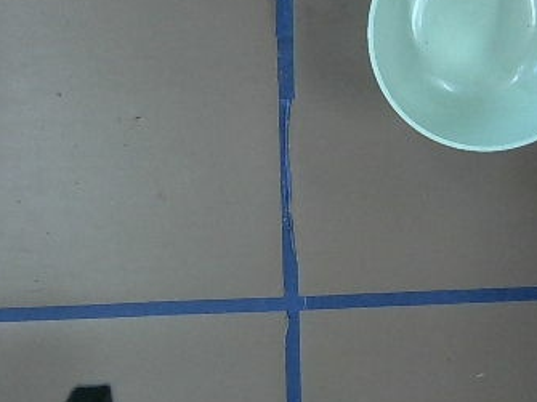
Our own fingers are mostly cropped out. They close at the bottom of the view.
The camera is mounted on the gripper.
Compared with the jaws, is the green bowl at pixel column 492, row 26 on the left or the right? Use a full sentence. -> In this image, the green bowl at pixel column 492, row 26 sits on the gripper's right.
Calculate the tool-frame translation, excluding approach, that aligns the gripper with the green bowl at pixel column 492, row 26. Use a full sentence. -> Aligning the claw with the green bowl at pixel column 492, row 26 in the gripper frame takes 11 cm right and 9 cm up.
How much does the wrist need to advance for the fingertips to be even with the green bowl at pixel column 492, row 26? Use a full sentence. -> In the pointing direction, the distance still to close between the jaws and the green bowl at pixel column 492, row 26 is 30 cm.
